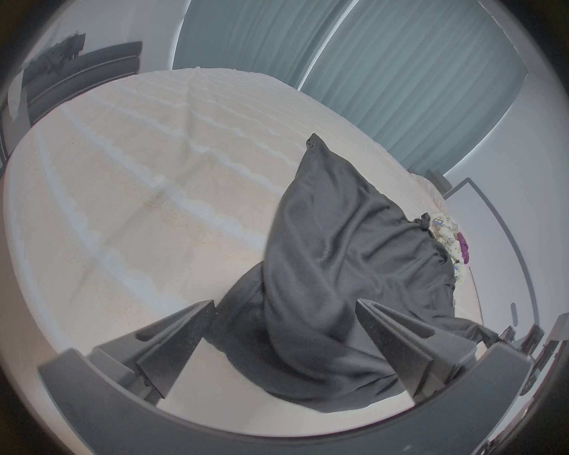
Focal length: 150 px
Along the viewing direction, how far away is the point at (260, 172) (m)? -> Roughly 0.184 m.
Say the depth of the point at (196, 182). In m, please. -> That's 0.136 m.
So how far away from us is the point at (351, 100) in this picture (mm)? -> 1059 mm or so.
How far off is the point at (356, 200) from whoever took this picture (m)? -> 0.244 m from the camera.
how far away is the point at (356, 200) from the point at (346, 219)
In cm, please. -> Approximately 6.7 cm.
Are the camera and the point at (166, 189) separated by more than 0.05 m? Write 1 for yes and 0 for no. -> 1
